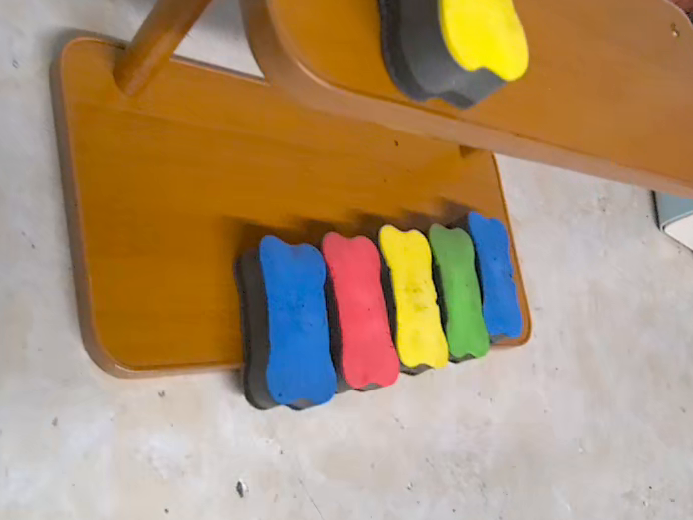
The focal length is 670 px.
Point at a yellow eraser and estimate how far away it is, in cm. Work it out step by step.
Pixel: (403, 244)
Endpoints: (401, 230), (426, 368)
Size in pixels = sqrt((426 - 401)**2 + (368 - 230)**2) = 140 px
True size ~ 6.9 cm
Distance = focal length * true size / size in pixels = 670 * 6.9 / 140 = 33.0 cm
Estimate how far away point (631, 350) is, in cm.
55.7
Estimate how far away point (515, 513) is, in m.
0.410
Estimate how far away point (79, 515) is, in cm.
24.7
